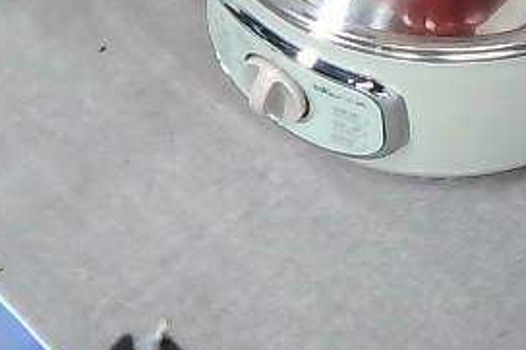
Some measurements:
Input: Before I pick it up, is the knob at <277, 95> wider than 70 mm? (Y/N)
Output: N.
Input: Give the 3D distance separating the knob at <277, 95> and the pot at <403, 76>. No need to be exact.
Output: About 66 mm.
Input: Guess how far the knob at <277, 95> is from the lens. No need to be exact.
Output: About 416 mm.
